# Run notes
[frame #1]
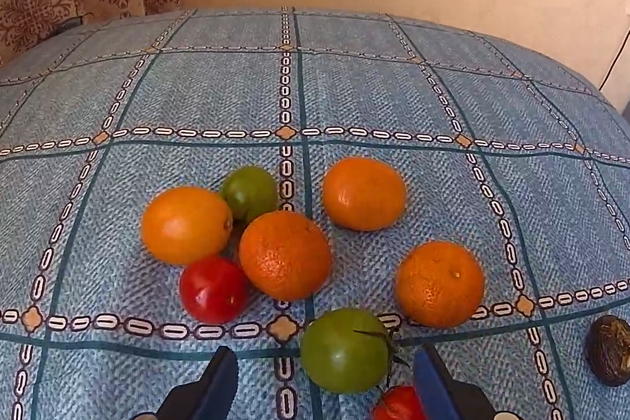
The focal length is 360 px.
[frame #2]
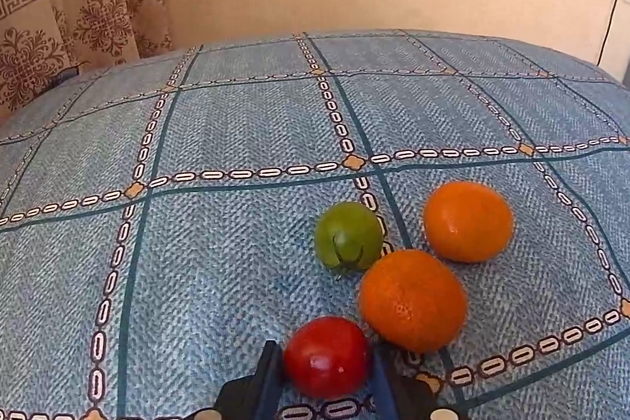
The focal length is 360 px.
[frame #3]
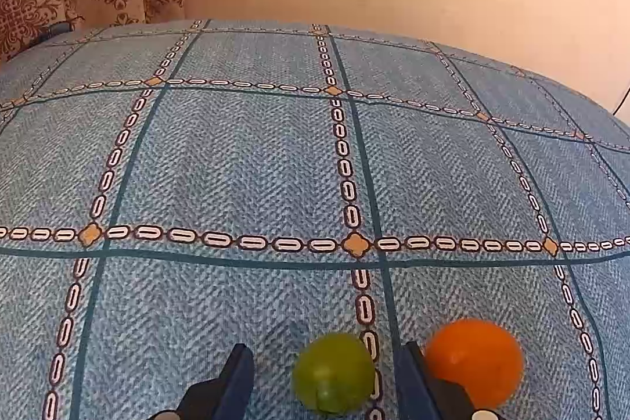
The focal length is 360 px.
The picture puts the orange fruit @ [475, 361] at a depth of 11.6 cm.
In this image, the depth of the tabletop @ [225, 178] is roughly 17.2 cm.
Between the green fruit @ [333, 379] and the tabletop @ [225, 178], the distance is 11.4 cm.
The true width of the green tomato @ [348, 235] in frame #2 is 2.8 cm.
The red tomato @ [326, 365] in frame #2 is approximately 2.8 cm in width.
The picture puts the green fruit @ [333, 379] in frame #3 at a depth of 10.9 cm.
